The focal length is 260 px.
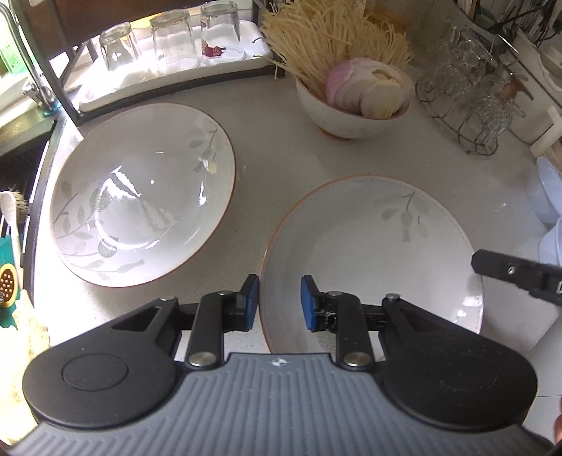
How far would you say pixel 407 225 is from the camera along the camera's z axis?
0.678 ft

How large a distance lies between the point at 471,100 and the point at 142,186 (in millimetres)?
398

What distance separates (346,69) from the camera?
0.603ft

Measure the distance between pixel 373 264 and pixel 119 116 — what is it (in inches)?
11.30

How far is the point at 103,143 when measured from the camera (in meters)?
0.223

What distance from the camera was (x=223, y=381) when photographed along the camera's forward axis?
0.168ft

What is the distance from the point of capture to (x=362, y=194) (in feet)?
0.649

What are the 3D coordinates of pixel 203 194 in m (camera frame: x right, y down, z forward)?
(-0.069, -0.023, 0.229)

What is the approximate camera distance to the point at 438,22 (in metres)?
0.297

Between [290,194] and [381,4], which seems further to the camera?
[381,4]

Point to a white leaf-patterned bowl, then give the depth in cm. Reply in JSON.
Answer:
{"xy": [379, 259], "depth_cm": 20.9}

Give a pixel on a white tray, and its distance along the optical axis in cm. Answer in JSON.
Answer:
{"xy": [161, 80], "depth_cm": 27.3}

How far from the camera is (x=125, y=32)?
236mm

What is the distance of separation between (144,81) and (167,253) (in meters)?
0.225

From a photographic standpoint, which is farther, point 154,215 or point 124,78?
point 124,78

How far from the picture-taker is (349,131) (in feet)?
0.759

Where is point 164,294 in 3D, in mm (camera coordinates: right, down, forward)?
(-96, 61, 197)

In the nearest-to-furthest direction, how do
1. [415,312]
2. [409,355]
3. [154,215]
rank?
[409,355] → [415,312] → [154,215]
